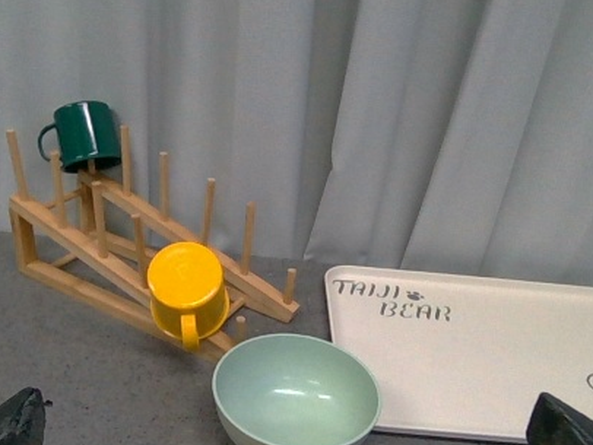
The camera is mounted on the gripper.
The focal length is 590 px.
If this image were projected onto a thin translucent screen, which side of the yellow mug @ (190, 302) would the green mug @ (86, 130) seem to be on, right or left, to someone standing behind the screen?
Right
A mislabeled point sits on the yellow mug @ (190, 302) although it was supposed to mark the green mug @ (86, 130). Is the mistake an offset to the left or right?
Right
